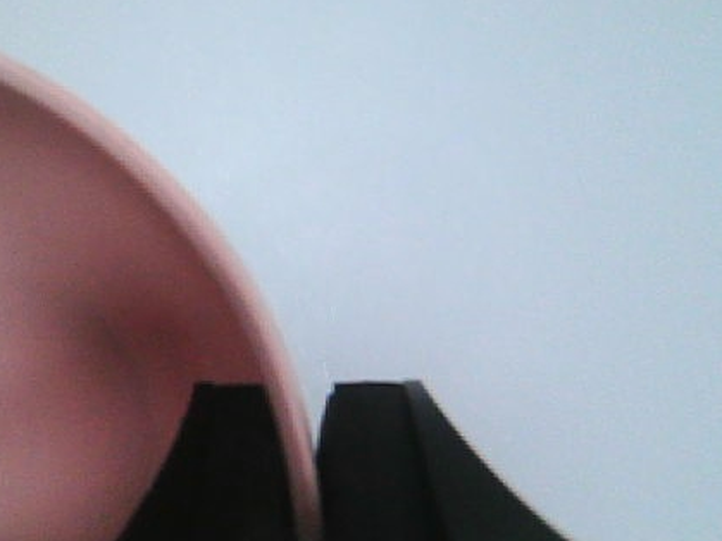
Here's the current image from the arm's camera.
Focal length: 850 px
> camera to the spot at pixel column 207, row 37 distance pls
49.8 centimetres
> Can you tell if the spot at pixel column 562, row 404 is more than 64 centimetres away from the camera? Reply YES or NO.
NO
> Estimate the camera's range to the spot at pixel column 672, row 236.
40.4 centimetres
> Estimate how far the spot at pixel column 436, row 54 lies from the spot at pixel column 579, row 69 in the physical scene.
7.7 centimetres
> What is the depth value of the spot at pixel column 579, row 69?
46.4 centimetres
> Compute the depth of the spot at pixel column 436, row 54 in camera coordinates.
47.9 centimetres
